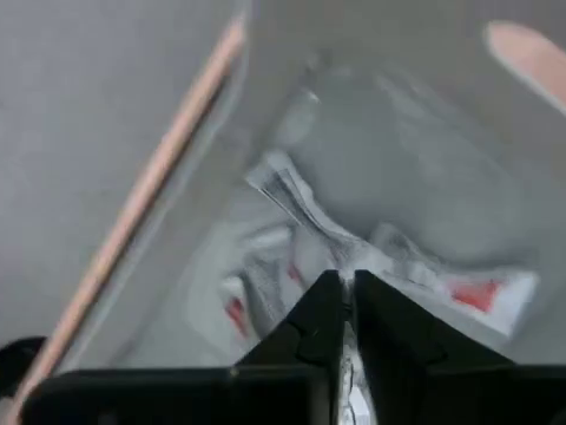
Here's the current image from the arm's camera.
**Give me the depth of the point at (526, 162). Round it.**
Close to 13 centimetres.

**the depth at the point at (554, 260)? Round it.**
Roughly 13 centimetres from the viewpoint.

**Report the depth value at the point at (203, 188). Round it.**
It's 15 centimetres away.

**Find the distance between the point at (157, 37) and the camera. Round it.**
15 centimetres from the camera.

